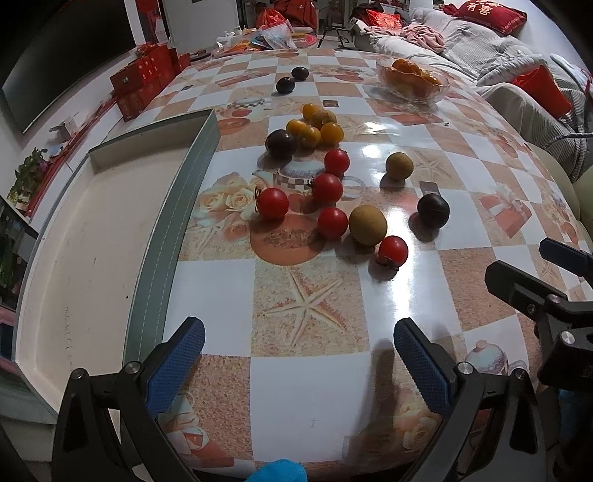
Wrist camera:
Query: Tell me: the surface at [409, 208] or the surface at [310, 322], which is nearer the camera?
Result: The surface at [310, 322].
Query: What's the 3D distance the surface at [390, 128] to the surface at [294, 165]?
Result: 5.3 inches.
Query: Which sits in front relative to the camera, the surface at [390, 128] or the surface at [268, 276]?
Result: The surface at [268, 276].
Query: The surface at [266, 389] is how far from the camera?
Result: 4.2 inches.
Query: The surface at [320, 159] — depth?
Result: 7.6 inches.
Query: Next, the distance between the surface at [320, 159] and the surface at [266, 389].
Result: 7.3 inches.
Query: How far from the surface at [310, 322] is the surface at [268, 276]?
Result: 1.5 inches.
